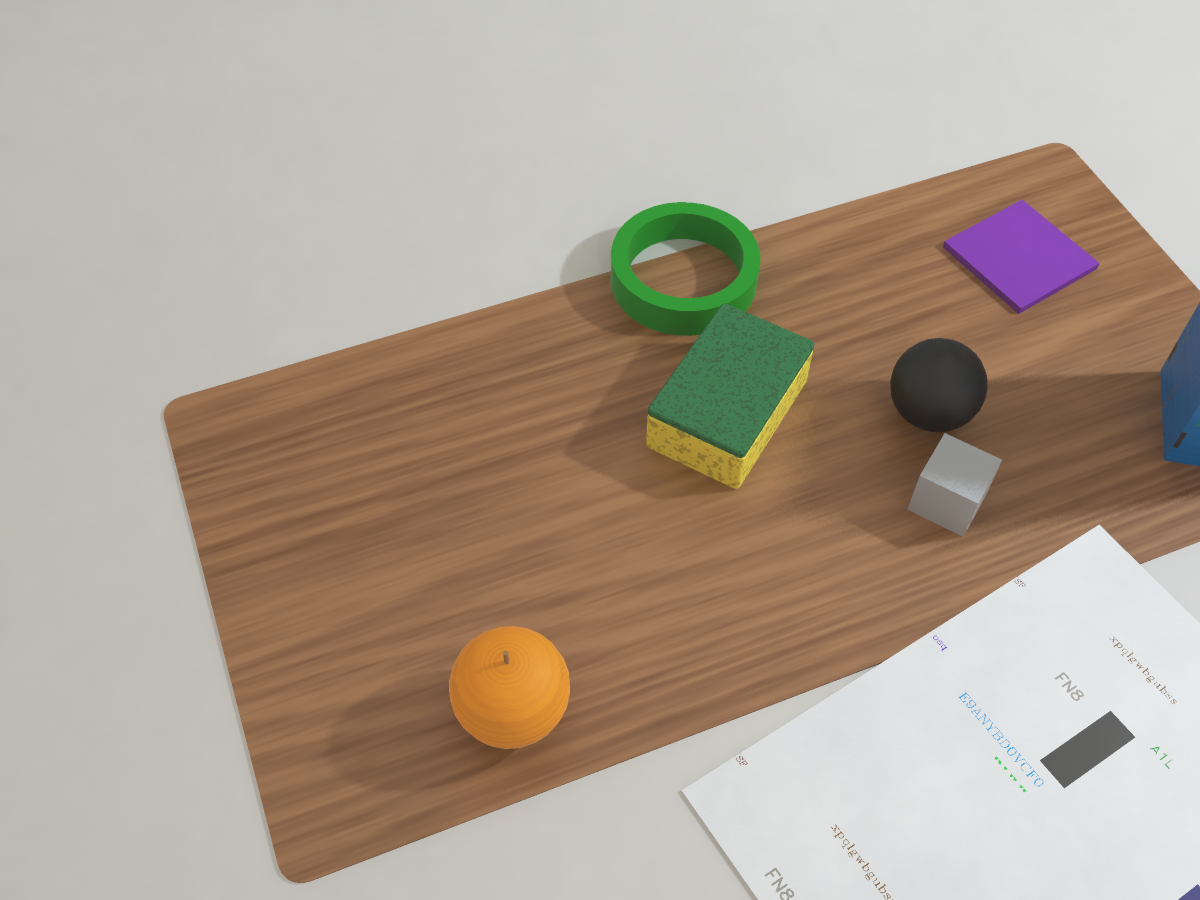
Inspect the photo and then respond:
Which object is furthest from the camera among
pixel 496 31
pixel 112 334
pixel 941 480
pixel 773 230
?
pixel 496 31

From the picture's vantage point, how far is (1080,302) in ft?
2.796

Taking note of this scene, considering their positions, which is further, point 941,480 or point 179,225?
point 179,225

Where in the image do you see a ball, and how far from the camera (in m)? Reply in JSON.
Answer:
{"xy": [938, 385], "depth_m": 0.748}

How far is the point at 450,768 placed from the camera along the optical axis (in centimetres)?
66.4

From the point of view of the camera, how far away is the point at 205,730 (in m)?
0.677

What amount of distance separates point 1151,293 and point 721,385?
318 mm

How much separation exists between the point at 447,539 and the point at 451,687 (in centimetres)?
11.8

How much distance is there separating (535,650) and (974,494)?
265 millimetres

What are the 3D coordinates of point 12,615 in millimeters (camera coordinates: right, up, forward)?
(-326, -92, 715)

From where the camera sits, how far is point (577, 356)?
82.3 cm

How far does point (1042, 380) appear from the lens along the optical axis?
0.814 m

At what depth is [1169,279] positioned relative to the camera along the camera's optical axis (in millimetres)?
865

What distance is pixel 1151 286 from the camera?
861mm

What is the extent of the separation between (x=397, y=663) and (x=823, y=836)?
0.241 meters

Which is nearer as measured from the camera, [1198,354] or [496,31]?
[1198,354]

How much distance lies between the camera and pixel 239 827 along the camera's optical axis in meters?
0.647

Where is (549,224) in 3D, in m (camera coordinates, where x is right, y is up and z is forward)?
(-0.035, 0.156, 0.893)
